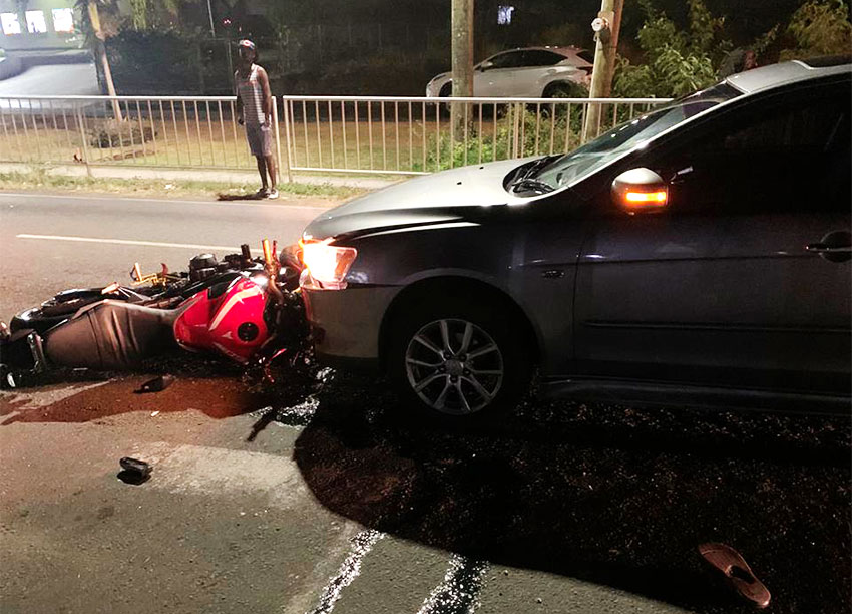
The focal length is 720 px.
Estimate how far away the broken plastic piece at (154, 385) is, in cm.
430.9
